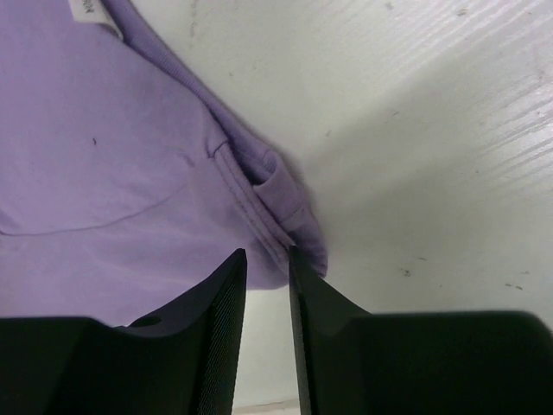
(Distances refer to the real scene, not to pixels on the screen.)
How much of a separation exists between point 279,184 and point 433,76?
7.0cm

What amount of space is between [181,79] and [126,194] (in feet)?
0.25

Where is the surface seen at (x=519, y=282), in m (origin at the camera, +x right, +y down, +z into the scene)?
(0.099, 0.029, 0.138)

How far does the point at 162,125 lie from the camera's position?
0.525ft

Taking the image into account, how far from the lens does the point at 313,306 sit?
0.09 m

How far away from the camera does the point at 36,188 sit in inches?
8.70

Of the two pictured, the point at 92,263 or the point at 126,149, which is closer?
the point at 126,149

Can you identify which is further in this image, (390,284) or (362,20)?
(390,284)

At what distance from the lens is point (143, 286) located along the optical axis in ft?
0.77

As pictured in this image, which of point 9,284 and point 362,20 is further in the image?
point 9,284

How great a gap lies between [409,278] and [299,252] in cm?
5.4

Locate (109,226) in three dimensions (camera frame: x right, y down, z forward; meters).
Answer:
(-0.107, 0.010, 0.214)

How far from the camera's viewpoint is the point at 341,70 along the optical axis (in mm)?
125

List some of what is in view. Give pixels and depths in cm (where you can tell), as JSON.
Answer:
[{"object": "lavender t-shirt", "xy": [104, 155], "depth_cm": 18.3}, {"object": "white tag", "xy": [85, 10]}]

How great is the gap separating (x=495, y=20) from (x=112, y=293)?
27.3 cm

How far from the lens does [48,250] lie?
0.26 m

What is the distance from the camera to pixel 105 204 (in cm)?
20.2

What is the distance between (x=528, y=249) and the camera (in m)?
0.13
